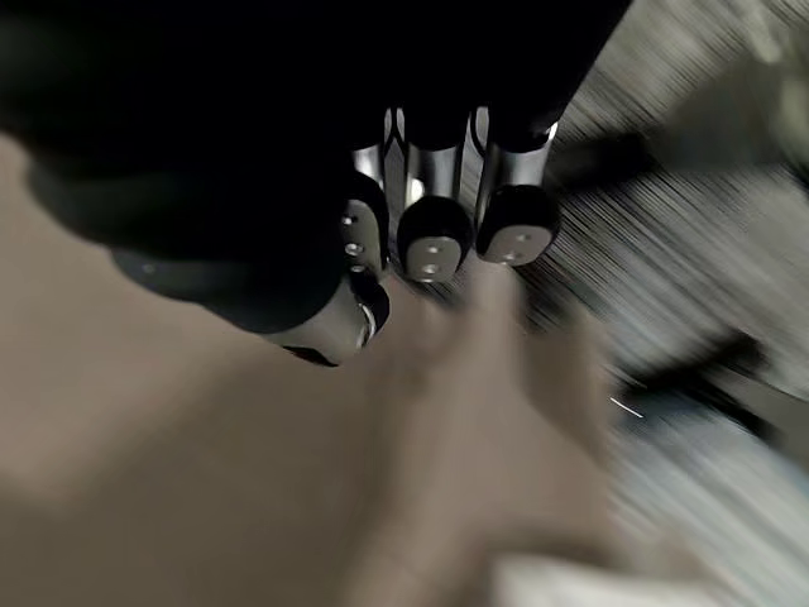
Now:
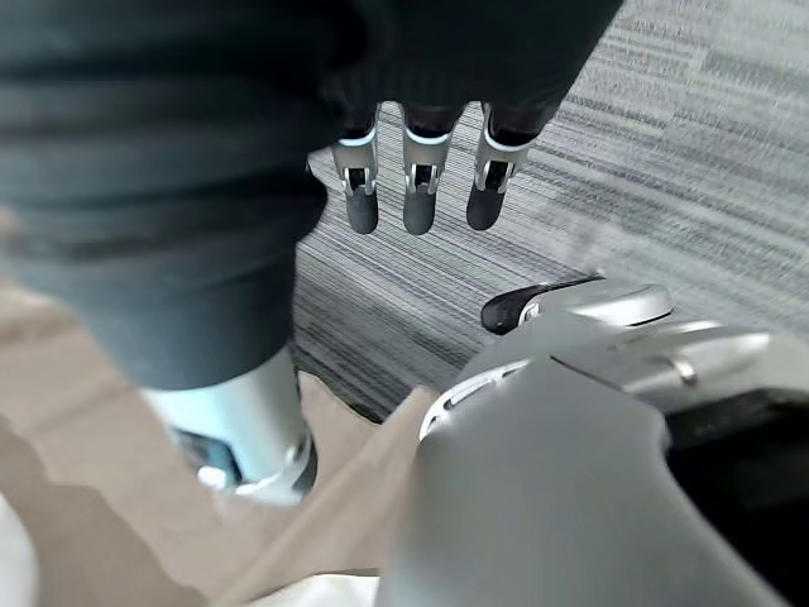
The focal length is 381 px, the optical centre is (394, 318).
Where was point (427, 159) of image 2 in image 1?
moved
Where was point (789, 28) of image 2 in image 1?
out of view
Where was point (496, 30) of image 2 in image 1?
on the gripper
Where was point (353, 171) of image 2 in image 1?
moved
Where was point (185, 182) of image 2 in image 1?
on the gripper
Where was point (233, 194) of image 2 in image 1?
on the gripper
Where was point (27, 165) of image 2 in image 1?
moved
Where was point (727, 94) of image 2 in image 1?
out of view
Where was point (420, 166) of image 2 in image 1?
moved
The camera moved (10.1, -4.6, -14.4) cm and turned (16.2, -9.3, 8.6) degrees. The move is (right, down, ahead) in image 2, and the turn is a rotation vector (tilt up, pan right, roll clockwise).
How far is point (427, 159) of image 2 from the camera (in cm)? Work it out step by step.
In image 1: it moved, so can't triangulate
Depth by eye: about 15.7 cm
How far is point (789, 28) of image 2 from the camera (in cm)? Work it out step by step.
In image 1: out of view, so can't triangulate
Depth by eye: about 44.0 cm
